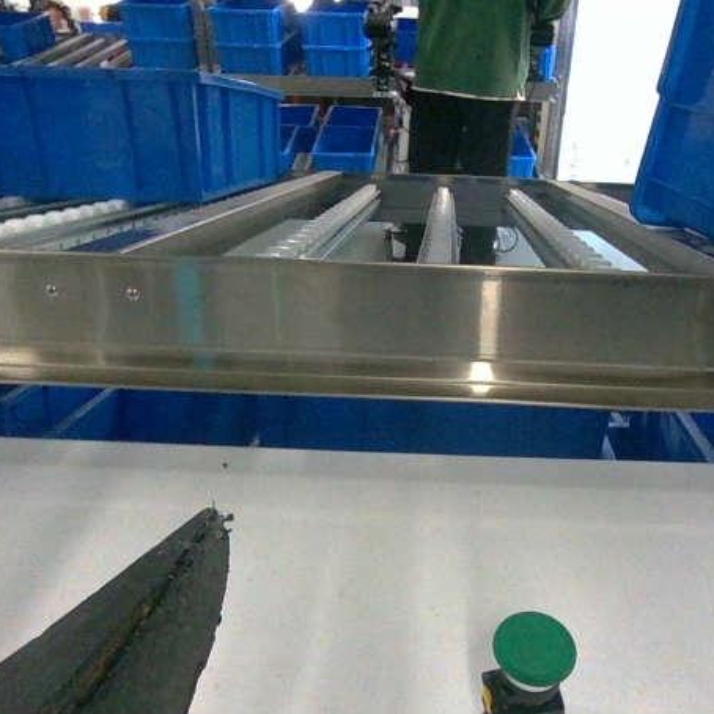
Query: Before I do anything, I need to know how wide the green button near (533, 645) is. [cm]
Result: In reality, the green button near (533, 645) is 3.6 cm wide.
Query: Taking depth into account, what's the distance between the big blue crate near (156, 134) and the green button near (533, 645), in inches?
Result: A string stretched from the big blue crate near (156, 134) to the green button near (533, 645) would measure 34.0 in.
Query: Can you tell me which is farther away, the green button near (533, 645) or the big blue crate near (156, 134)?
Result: Comparing how far the green button near (533, 645) and the big blue crate near (156, 134) are from the camera, the farther is the big blue crate.
